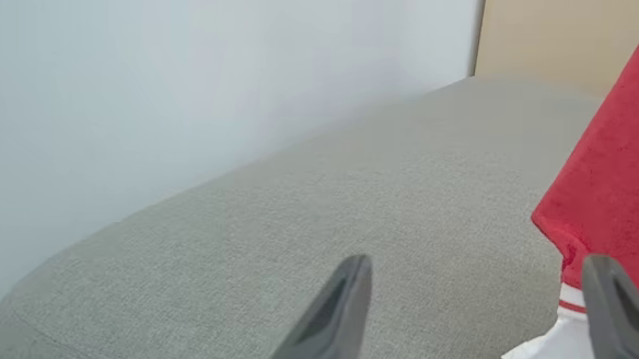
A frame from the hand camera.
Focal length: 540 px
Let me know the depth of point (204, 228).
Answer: 49.3 cm
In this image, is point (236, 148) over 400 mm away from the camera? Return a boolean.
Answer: true
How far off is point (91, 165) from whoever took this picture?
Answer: 64.8 cm
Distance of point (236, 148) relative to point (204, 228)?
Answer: 34.4 cm
